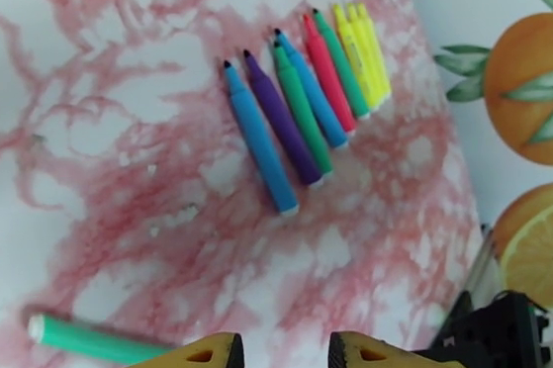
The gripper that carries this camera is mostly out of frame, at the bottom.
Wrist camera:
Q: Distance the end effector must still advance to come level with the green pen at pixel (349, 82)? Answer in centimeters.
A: 33.3
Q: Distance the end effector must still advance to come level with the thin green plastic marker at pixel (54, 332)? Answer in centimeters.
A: 4.7
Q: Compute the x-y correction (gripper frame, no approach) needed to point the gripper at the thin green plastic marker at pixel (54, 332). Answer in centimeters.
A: left 11.7, down 7.5
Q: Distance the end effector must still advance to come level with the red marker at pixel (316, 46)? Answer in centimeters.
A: 32.5
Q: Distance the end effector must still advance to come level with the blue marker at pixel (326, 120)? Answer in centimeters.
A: 28.0
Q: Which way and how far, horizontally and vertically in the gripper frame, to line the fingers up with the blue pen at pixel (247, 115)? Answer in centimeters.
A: left 2.9, down 3.6
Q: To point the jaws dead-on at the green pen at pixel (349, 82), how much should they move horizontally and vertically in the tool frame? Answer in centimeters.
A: right 6.1, down 5.1
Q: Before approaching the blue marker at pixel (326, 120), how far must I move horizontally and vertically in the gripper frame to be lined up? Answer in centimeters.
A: right 3.4, down 6.8
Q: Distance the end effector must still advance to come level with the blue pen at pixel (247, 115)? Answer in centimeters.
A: 21.8
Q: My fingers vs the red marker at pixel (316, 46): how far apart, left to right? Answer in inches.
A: right 1.0
